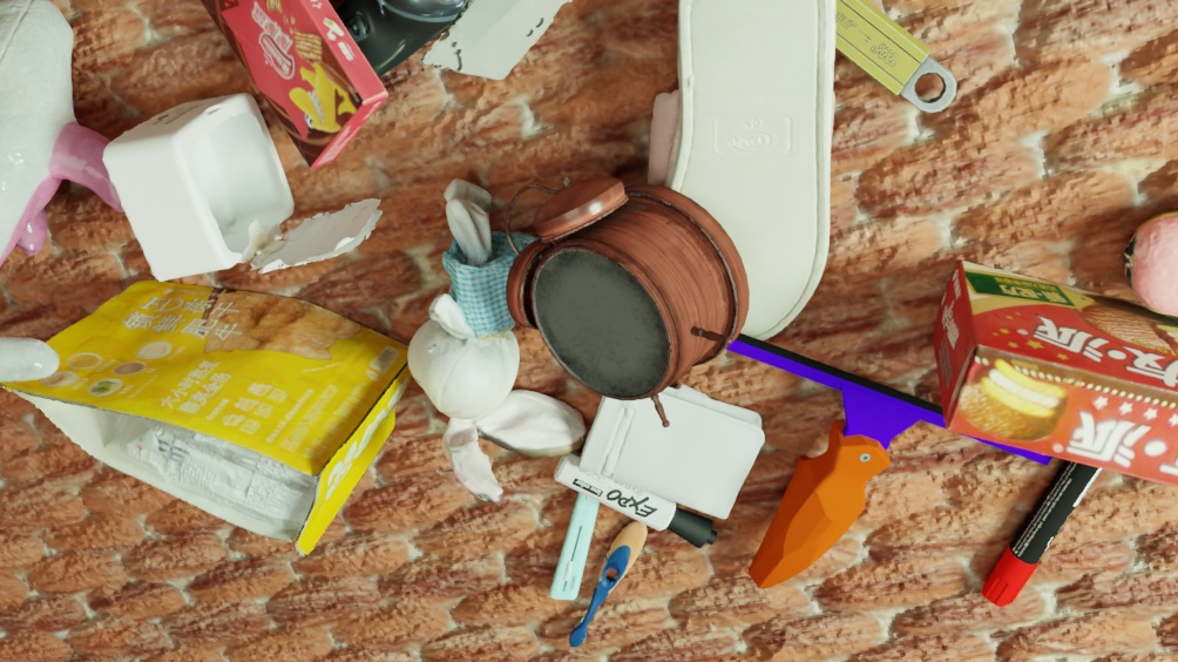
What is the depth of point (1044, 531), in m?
0.71
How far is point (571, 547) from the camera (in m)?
0.80
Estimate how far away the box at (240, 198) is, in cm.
69.0
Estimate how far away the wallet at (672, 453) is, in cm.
74.7
